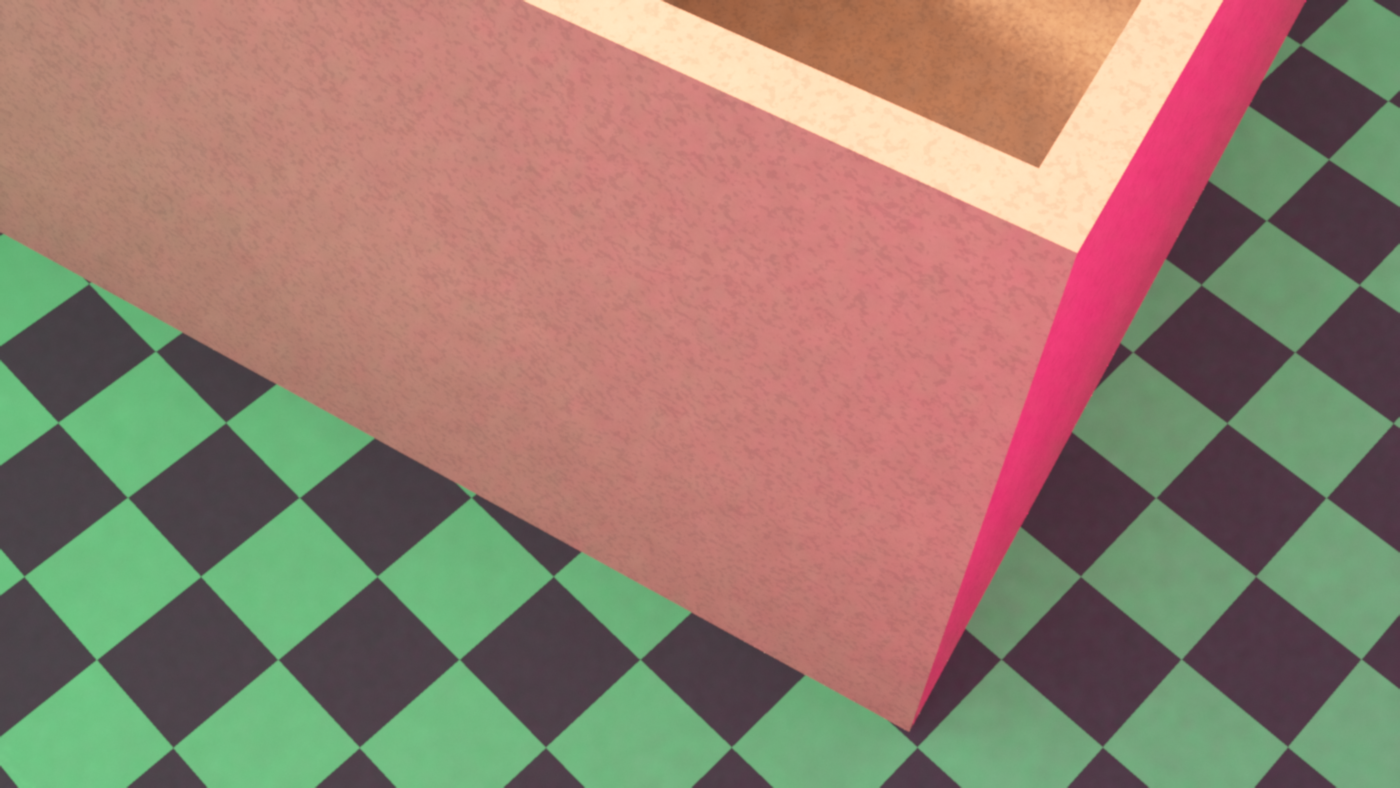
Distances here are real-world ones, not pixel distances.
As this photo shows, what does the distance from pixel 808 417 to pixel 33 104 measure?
17.4cm

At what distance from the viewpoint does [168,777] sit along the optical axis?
33.3 centimetres

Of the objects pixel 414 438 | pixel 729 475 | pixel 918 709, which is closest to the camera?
pixel 729 475

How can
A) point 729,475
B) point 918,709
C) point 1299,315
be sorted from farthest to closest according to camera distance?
point 1299,315 > point 918,709 > point 729,475

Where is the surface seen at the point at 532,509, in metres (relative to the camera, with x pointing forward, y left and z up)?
(0.355, 0.036, -0.025)

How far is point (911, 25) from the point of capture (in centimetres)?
43.2

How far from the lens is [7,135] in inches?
13.68

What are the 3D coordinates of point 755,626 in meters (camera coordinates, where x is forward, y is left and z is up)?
(0.339, -0.011, -0.048)

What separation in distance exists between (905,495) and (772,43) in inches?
7.86

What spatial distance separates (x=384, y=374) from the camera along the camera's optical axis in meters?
0.34

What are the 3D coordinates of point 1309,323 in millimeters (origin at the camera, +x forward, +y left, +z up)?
(390, -144, 17)

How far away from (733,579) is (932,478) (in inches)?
3.25

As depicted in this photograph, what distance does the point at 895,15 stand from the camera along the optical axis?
0.43 meters

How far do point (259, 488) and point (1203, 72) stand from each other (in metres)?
0.22

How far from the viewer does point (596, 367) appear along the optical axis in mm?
284

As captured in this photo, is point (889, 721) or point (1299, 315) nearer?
point (889, 721)

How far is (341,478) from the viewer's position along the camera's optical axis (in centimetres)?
36.8

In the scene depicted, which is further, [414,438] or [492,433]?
[414,438]

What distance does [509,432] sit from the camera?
0.33 metres

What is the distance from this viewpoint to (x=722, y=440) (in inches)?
11.02

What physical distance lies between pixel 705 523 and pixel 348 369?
8.9cm

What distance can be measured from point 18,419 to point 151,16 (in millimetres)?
140

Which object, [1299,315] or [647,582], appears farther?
[1299,315]
